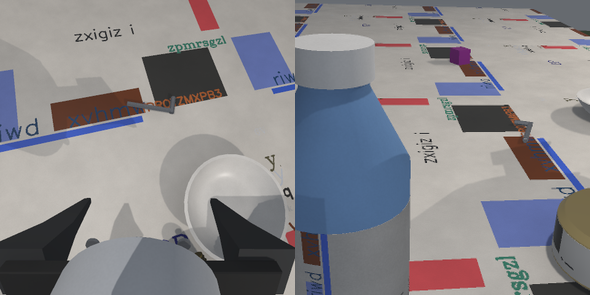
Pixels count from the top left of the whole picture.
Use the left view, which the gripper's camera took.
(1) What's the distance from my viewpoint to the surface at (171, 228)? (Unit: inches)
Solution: 7.4 inches
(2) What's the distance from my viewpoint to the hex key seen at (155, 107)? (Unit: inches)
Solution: 8.7 inches
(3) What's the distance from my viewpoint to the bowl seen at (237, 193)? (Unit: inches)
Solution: 7.6 inches
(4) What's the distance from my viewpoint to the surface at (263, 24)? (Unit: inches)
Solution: 10.6 inches
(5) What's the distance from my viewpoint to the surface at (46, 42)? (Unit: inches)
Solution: 9.8 inches
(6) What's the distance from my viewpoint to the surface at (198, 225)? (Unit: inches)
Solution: 7.0 inches
